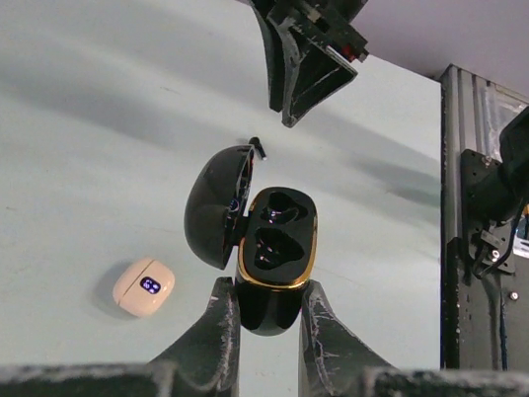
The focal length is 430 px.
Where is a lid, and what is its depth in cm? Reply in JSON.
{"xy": [215, 204], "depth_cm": 12.0}
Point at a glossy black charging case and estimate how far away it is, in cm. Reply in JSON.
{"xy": [270, 232], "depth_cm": 13.0}
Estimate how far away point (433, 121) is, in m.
0.67
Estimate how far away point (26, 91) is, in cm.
48.0
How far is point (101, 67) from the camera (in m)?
0.53
